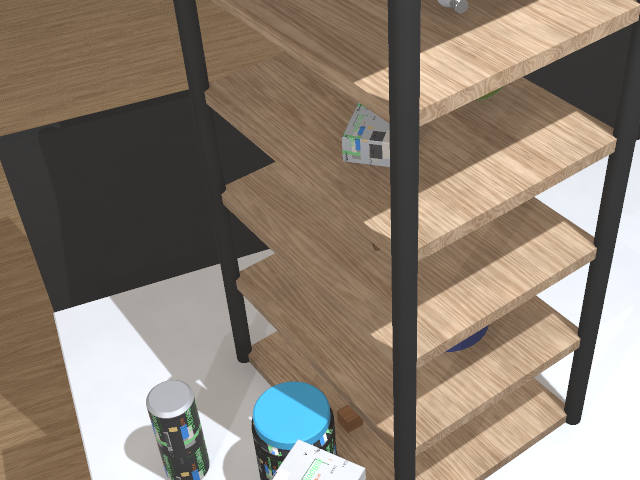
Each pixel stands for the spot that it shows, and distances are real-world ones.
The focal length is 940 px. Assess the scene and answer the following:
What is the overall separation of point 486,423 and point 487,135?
0.405m

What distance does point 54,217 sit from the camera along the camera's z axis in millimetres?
1426

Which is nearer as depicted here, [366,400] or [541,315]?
[366,400]

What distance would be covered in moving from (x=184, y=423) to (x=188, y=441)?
0.105 ft

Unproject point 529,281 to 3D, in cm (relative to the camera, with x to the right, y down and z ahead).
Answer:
(20.5, 4.1, 91.9)

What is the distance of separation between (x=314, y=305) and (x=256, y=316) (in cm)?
21.8

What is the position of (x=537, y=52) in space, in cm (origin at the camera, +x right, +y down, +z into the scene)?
(16.8, -14.5, 72.5)

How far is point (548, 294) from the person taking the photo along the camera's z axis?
1299 millimetres

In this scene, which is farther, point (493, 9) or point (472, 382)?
point (472, 382)

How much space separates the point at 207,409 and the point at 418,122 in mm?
632

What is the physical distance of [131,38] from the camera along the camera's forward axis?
10.881 ft

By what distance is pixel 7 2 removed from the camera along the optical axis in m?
3.585

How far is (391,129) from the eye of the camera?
0.671 meters

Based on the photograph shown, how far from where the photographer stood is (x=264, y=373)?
1207 mm

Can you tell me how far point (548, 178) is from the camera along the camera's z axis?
826 millimetres

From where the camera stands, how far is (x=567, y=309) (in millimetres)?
1275

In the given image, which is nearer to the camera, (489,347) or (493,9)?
(493,9)

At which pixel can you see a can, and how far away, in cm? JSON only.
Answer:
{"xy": [178, 430], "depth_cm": 103.1}
